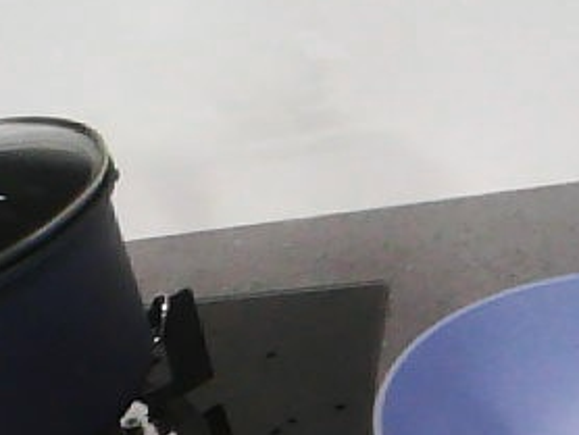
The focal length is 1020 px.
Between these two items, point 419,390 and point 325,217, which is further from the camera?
point 325,217

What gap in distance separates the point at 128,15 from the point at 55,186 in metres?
0.265

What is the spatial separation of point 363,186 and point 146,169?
0.459 ft

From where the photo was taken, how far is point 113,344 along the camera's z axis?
0.372 metres

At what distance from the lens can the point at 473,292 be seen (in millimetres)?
532

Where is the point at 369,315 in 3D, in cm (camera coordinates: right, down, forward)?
(4.1, 5.0, 52.5)

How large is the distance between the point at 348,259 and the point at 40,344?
281 mm

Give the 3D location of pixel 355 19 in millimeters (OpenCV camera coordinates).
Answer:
(37, -113, 592)

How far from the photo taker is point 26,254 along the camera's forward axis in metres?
0.327

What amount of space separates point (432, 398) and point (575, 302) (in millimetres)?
67

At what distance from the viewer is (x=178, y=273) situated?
0.625m

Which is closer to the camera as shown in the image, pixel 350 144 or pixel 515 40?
pixel 515 40

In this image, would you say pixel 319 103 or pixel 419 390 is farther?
pixel 319 103

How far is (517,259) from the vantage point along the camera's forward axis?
0.551 m

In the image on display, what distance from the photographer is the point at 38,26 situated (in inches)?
24.35

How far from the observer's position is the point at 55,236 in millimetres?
337

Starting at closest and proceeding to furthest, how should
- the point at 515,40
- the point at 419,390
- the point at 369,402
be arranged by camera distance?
1. the point at 419,390
2. the point at 369,402
3. the point at 515,40

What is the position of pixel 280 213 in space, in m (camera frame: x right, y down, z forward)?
(-0.006, -0.003, 0.661)

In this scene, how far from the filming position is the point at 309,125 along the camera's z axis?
627 millimetres

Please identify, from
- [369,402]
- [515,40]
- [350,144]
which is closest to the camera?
[369,402]

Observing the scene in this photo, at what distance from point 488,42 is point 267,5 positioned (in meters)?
0.127

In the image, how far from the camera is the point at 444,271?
1.826 feet

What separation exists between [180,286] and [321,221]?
0.101 metres
